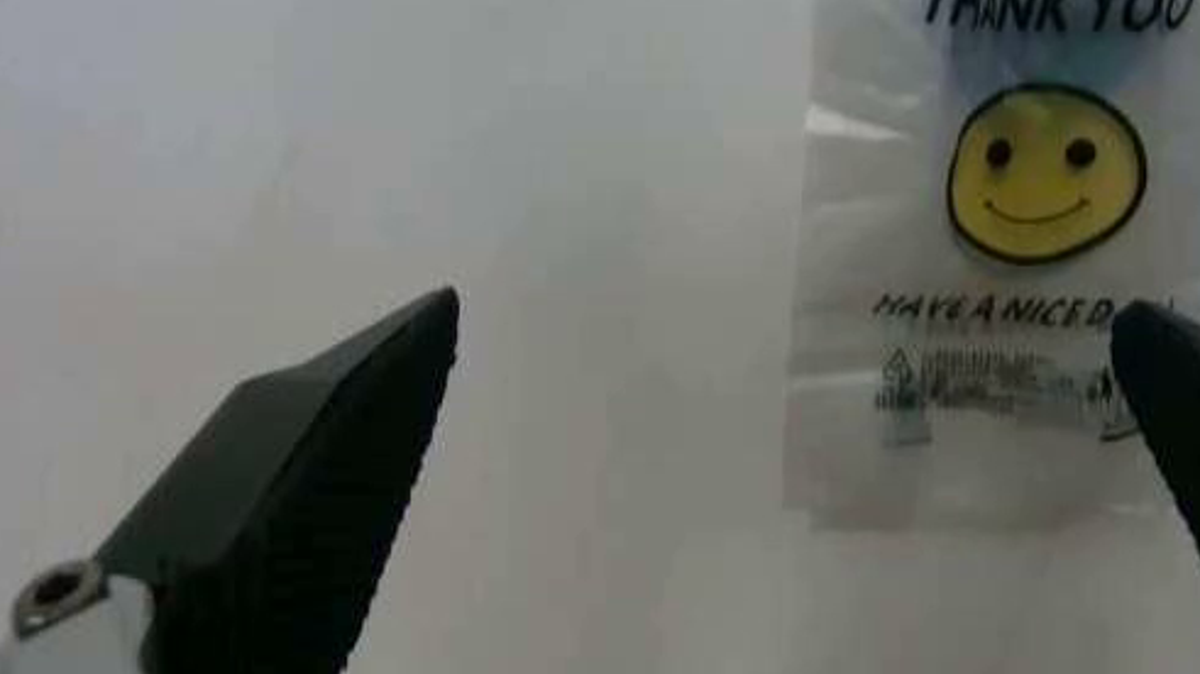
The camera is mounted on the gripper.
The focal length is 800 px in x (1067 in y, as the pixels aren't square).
Query: The smiley near (1047, 181) — how long is it?
A) 541 millimeters
B) 1123 millimeters
C) 261 millimeters
D) 126 millimeters
Result: D)
Query: i need the depth for the bag near (1025, 111)
A) 152 millimeters
B) 478 millimeters
C) 269 millimeters
D) 86 millimeters
Result: B)
Query: depth of the smiley near (1047, 181)
A) 117 millimeters
B) 991 millimeters
C) 239 millimeters
D) 487 millimeters
Result: D)
